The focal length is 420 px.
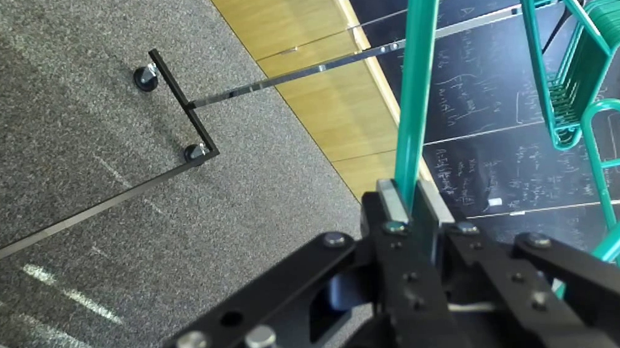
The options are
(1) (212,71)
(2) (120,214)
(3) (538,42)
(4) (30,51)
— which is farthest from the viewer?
(1) (212,71)

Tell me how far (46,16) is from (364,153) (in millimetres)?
2179

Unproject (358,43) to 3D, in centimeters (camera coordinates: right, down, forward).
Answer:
(27.3, -72.8, 230.6)

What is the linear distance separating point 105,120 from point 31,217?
43.2cm

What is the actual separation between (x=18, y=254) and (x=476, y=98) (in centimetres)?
239.9

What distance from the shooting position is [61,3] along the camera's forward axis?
1.47 m

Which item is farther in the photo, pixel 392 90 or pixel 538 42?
pixel 392 90

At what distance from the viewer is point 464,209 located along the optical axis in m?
3.57

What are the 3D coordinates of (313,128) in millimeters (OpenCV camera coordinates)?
(25, -328, 2984)

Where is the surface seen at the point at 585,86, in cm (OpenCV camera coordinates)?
(59.0, -18.7, 87.5)

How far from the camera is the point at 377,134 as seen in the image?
2.94m

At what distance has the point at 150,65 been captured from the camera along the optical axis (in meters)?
1.67

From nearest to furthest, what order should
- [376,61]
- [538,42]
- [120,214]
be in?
[538,42] < [120,214] < [376,61]

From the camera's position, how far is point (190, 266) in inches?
71.32

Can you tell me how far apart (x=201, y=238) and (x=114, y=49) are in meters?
0.85

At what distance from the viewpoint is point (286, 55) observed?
2.47 metres

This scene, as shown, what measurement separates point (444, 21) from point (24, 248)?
6.644 ft

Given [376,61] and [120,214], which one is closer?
[120,214]

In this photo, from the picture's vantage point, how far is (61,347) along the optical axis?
130.1 cm

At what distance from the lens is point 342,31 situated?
2.26 meters

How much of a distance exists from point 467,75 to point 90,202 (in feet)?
6.76

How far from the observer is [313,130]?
3.01 meters

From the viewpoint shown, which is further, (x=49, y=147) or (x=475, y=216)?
(x=475, y=216)
